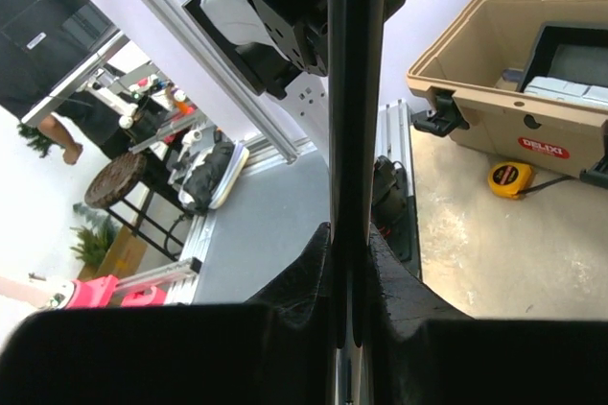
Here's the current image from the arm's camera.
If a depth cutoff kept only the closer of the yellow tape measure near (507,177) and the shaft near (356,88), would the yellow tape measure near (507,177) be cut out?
yes
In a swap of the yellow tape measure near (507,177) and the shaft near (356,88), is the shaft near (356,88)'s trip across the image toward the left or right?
right
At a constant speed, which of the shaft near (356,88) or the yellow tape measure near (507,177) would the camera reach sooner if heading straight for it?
the shaft
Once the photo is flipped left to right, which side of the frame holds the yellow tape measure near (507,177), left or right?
left
